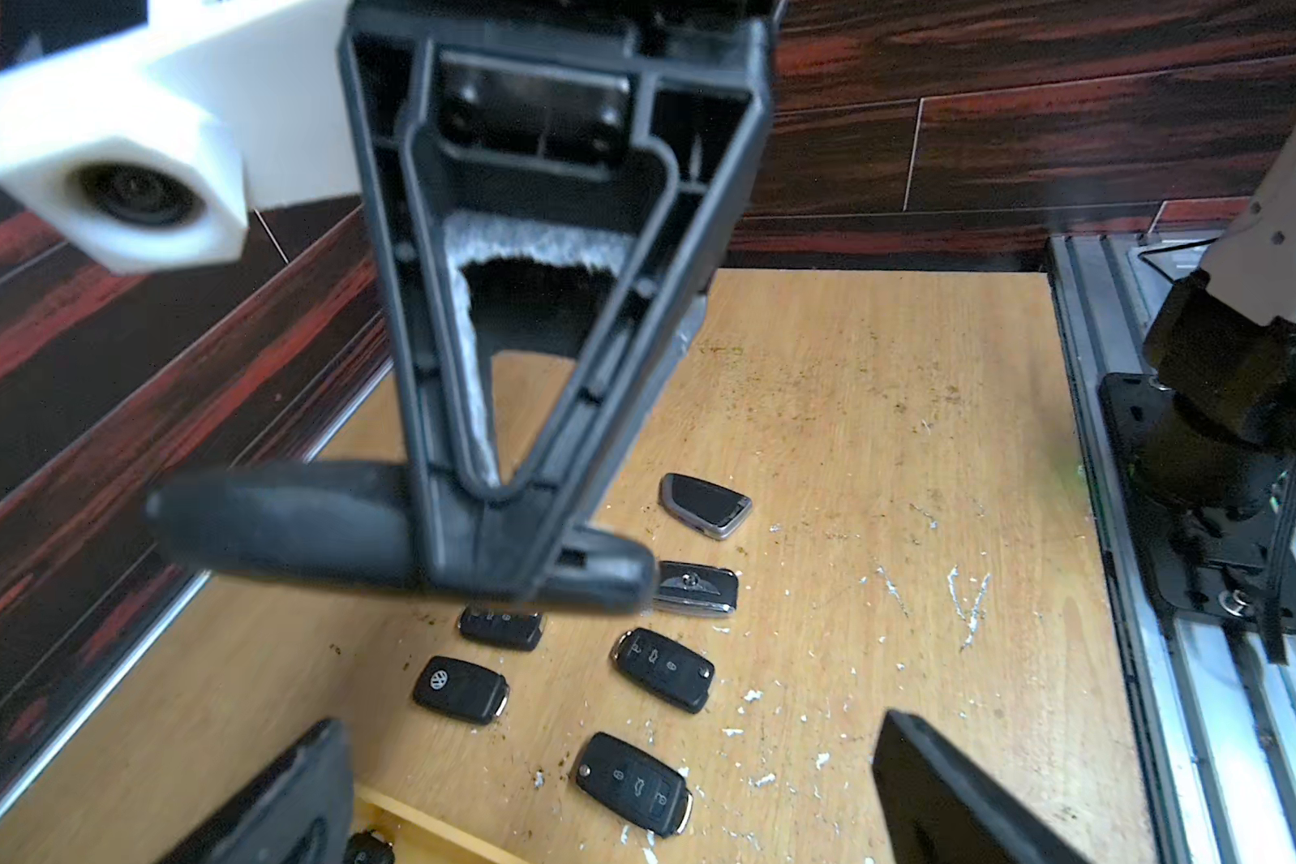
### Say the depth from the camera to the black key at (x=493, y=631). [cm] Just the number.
40.1

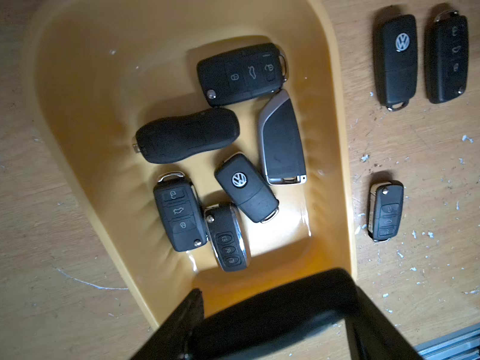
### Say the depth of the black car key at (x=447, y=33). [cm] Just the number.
17.4

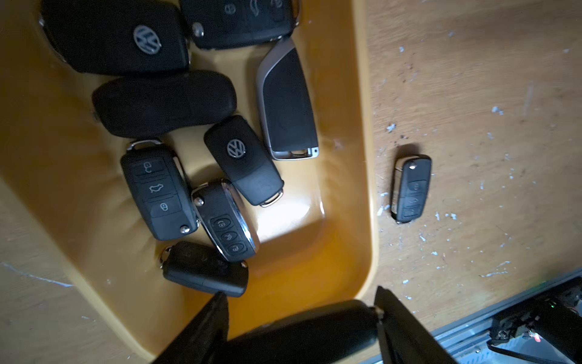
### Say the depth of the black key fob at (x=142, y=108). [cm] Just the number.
12.1

